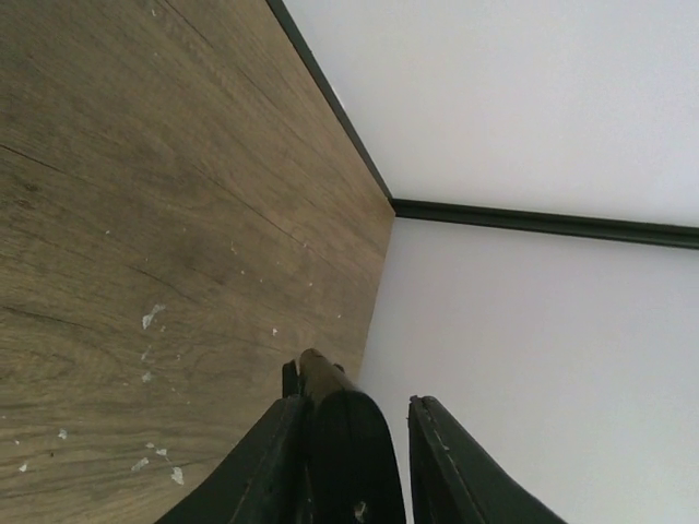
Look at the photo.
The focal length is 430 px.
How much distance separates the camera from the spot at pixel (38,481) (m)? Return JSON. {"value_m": 0.247}
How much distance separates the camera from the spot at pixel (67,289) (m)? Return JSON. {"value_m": 0.246}
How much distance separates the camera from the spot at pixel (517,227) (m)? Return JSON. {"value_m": 0.784}
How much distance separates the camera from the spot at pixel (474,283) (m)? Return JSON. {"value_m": 0.791}
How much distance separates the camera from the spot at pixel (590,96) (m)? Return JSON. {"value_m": 0.457}
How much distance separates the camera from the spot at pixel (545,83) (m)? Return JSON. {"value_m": 0.455}
